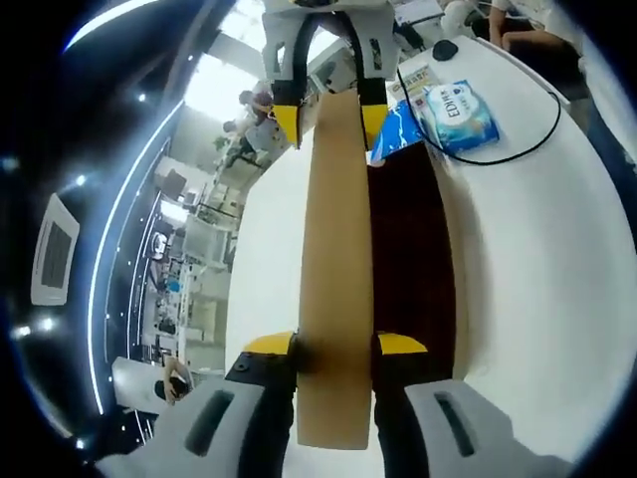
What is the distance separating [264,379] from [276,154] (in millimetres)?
3413

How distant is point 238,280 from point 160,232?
8.783 feet

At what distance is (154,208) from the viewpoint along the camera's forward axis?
3.52 m

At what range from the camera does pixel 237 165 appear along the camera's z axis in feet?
11.31

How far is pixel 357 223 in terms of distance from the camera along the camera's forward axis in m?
0.12

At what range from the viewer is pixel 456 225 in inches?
10.05

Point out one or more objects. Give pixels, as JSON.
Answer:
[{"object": "white worktop", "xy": [537, 249]}]

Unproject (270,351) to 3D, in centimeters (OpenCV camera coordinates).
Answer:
(-2.8, 5.0, 8.5)

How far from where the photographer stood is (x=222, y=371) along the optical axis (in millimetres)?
1694

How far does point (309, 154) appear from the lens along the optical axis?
647 mm

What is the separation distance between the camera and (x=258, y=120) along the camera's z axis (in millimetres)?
2612

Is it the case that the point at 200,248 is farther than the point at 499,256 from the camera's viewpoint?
Yes

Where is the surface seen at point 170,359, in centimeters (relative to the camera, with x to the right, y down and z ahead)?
(-155.1, 114.4, 135.0)

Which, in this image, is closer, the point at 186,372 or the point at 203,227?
the point at 186,372

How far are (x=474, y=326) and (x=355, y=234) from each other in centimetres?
21.0

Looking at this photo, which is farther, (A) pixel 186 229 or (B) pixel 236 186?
(B) pixel 236 186

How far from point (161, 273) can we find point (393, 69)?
5811mm

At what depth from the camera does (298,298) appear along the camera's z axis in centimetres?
46.7
